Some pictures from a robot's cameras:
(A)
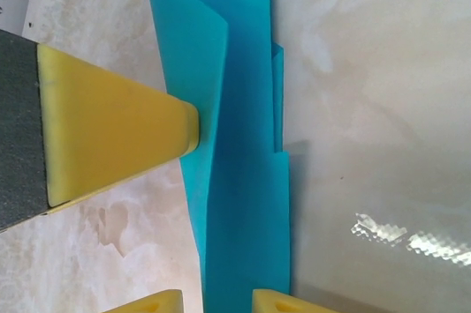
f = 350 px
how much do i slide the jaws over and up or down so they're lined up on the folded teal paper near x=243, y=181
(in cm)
1 centimeter to the right / 2 centimeters up
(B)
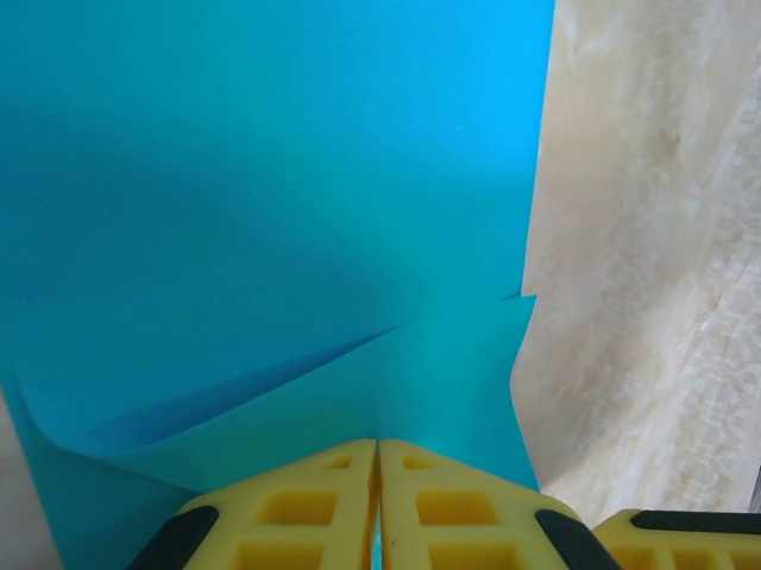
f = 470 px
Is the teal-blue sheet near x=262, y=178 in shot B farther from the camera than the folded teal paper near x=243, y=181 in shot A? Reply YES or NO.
NO
